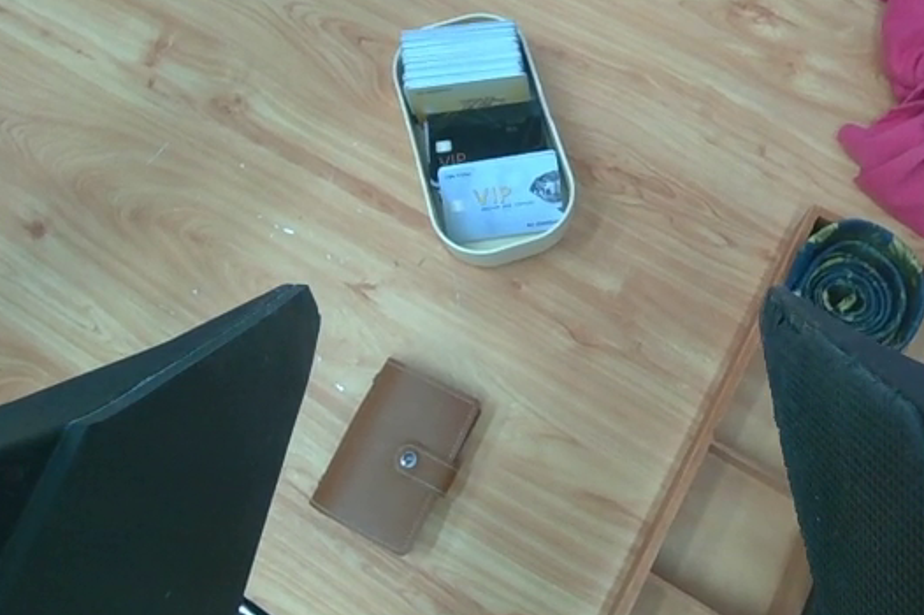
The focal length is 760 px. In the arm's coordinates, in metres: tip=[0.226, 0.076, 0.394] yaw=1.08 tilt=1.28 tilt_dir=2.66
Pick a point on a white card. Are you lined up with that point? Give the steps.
White card: at (498, 199)
Spot straight below the gripper: (564, 461)
Gap right in the picture ≈ -0.048 m
Gap up in the picture ≈ 0.177 m
Picture right, in the arm's axes = (cos(yaw), sin(yaw)) = (cos(1.08), sin(1.08)) = (0.471, 0.882)
Picture up, in the arm's axes = (-sin(yaw), cos(yaw)) = (-0.882, 0.471)
Move = gap right * picture right + gap up * picture up = -0.048 * (0.471, 0.882) + 0.177 * (-0.882, 0.471) = (-0.179, 0.041) m
New position = tip + move = (0.226, 0.076) + (-0.179, 0.041) = (0.047, 0.117) m
Length of the move = sqrt((-0.179)^2 + 0.041^2) = 0.184 m
Lined up (within 0.02 m)? 0.184 >= 0.02, so no
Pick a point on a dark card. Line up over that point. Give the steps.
Dark card: at (476, 143)
Spot straight below the gripper: (564, 461)
Gap right in the picture ≈ -0.065 m
Gap up in the picture ≈ 0.219 m
Picture right, in the arm's axes = (cos(yaw), sin(yaw)) = (cos(1.08), sin(1.08)) = (0.471, 0.882)
Picture up, in the arm's axes = (-sin(yaw), cos(yaw)) = (-0.882, 0.471)
Move = gap right * picture right + gap up * picture up = -0.065 * (0.471, 0.882) + 0.219 * (-0.882, 0.471) = (-0.224, 0.046) m
New position = tip + move = (0.226, 0.076) + (-0.224, 0.046) = (0.002, 0.122) m
Length of the move = sqrt((-0.224)^2 + 0.046^2) = 0.229 m
Lined up to begin with (within 0.02 m)? 0.229 >= 0.02, so no
